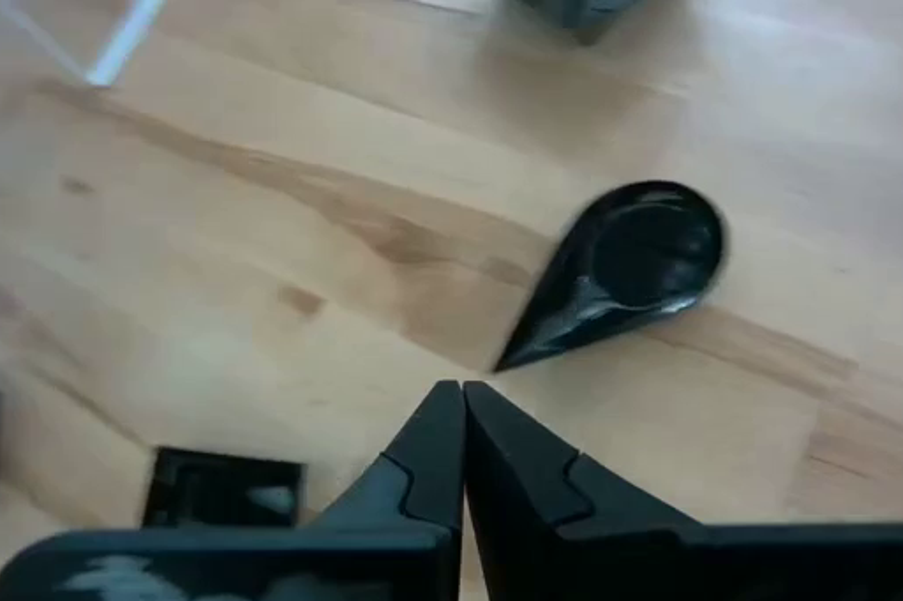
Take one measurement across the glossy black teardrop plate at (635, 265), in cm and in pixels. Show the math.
True size ≈ 4.5 cm
Opposite edges: (580, 214), (621, 332)
Size in the image = sqrt((621 - 580)^2 + (332 - 214)^2) = 125 px
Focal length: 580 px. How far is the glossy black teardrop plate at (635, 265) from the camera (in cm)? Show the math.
Distance = focal length * true size / size in the image = 580 * 4.5 / 125 = 20.9 cm
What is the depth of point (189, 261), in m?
0.253
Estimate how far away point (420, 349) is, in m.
0.215
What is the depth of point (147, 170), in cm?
27.5
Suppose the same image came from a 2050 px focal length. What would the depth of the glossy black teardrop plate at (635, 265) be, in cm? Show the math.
Distance = focal length * true size / size in the image = 2050 * 4.5 / 125 = 73.8 cm
